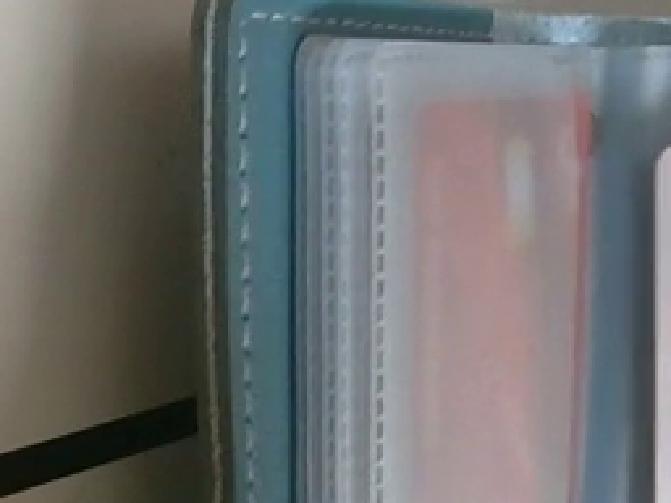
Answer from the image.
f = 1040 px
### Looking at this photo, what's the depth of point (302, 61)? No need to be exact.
9 cm, roughly.

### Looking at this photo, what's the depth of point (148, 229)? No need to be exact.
10 cm, roughly.

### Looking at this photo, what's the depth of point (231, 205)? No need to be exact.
8 cm, roughly.

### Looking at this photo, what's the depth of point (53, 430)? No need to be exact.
9 cm, roughly.

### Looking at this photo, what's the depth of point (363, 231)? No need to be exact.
9 cm, roughly.

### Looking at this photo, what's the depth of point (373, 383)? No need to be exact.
10 cm, roughly.

